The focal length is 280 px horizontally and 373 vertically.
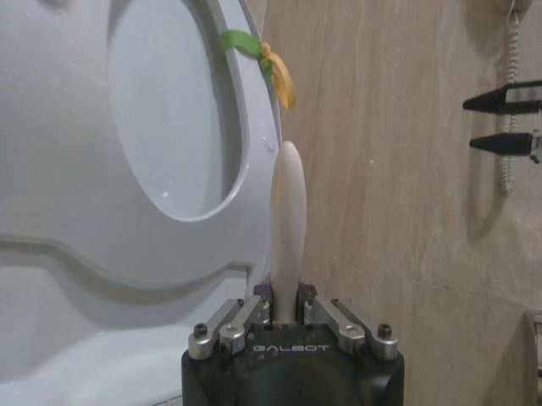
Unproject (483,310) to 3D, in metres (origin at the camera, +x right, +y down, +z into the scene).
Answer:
(0.437, 0.161, 0.557)

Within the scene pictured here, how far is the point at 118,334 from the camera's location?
0.996ft

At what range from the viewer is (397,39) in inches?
29.14

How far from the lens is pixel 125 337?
0.31 meters

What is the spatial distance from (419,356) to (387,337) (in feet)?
1.94

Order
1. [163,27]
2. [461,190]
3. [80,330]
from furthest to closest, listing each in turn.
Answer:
[461,190] → [163,27] → [80,330]

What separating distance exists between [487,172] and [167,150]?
64.2 cm

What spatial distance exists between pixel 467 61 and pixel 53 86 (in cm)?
77.3

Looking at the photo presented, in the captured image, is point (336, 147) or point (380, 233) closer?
point (380, 233)

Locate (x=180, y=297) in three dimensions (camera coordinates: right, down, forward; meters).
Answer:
(-0.121, 0.091, 0.365)

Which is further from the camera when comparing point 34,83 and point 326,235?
point 326,235

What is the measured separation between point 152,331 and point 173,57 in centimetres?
29.6

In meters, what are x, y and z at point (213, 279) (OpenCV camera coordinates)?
(-0.083, 0.079, 0.396)

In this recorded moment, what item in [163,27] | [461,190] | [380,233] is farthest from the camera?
[380,233]

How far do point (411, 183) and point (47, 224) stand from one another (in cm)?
69.6

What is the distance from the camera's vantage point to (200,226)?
13.40 inches

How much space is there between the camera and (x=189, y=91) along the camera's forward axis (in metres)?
0.44

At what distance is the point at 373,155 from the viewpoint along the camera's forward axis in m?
0.74

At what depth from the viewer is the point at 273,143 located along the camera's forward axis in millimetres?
474

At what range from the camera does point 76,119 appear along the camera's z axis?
234 mm

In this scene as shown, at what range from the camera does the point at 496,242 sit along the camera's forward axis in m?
0.56

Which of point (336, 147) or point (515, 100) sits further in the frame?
point (336, 147)

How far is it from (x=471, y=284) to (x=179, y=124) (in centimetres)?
62.5
